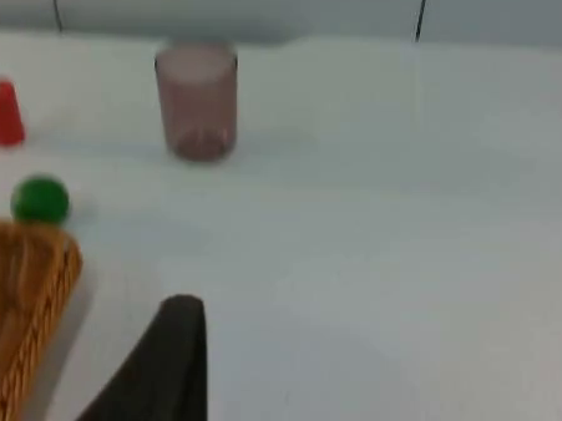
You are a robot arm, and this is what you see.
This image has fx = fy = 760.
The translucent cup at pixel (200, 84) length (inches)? about 4.0 in
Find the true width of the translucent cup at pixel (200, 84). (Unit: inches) about 2.5 in
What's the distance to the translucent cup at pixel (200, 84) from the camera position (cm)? about 60.1 cm
